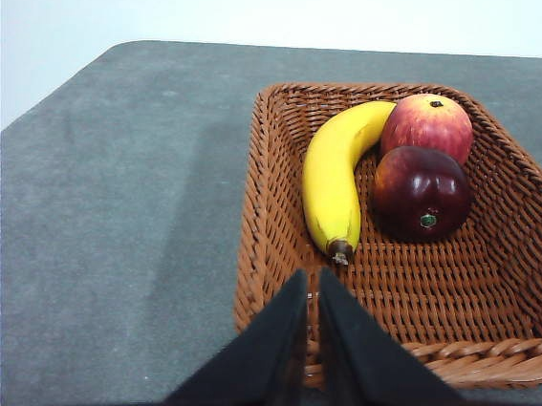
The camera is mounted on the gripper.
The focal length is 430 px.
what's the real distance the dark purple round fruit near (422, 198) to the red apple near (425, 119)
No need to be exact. Approx. 8 cm.
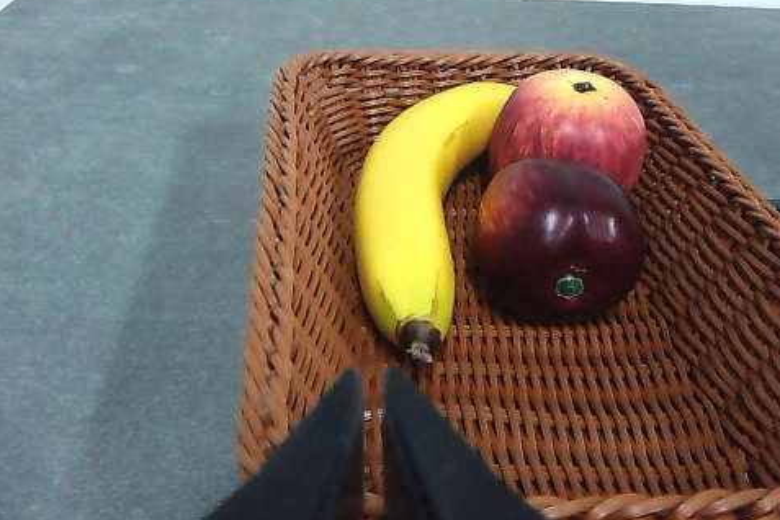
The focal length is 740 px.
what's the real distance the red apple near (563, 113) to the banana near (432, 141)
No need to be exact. Approx. 6 cm.
